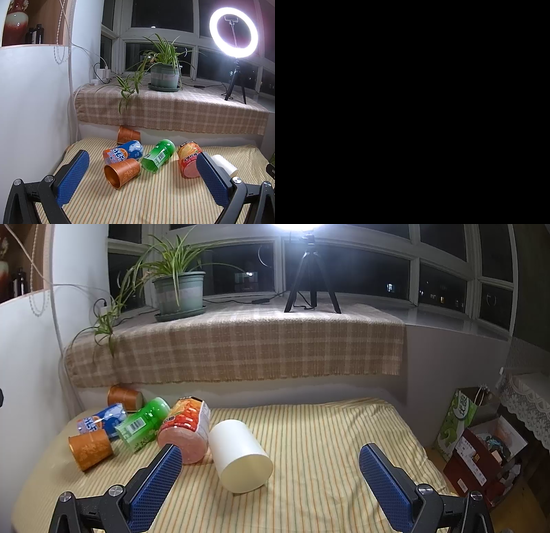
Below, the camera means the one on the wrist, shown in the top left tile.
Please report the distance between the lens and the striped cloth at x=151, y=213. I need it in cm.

approximately 23.5 cm

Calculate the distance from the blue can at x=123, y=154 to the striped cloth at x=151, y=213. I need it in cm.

approximately 19.1 cm

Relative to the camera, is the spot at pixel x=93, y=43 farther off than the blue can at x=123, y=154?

yes

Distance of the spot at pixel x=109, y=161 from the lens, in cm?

approximately 35.3 cm

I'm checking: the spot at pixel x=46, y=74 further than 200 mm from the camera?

yes

